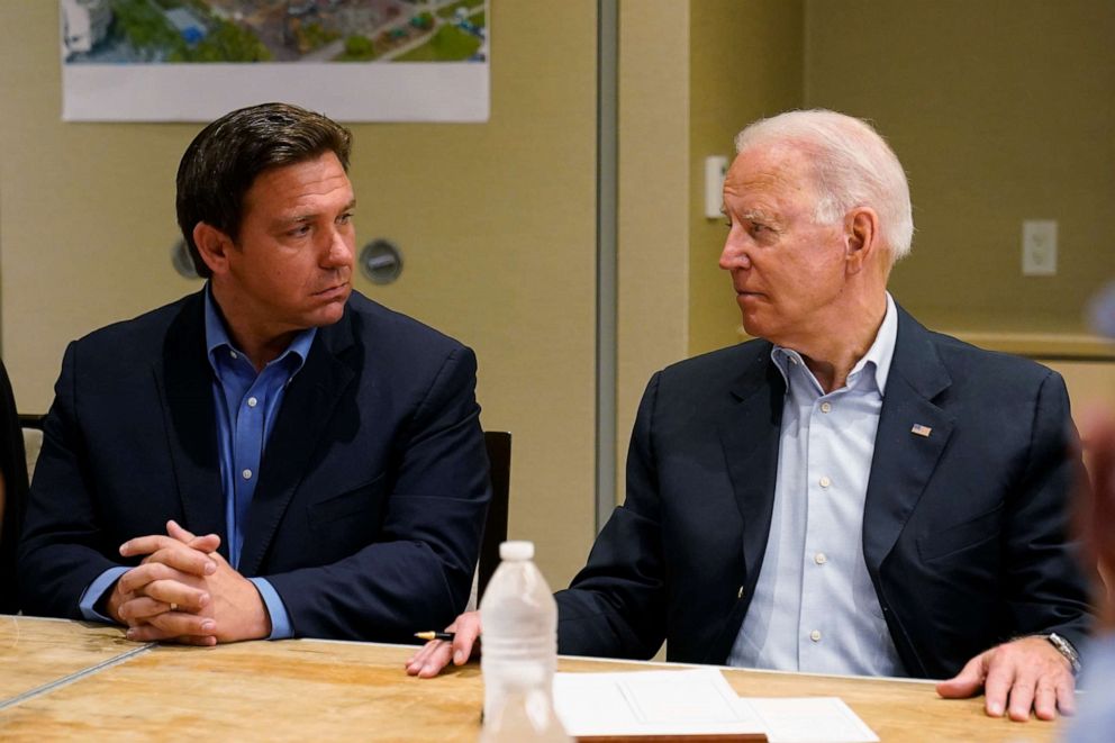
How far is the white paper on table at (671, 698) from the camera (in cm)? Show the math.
Opposite edges: (555, 709), (748, 706)
Real size ≈ 18.9 cm
Size in pixels = √((748 − 555)² + (709 − 706)²) = 193 px
Focal length ≈ 1430 px
Distance from the camera = focal length × real size / size in pixels = 1430 × 18.9 / 193 = 140.0 cm
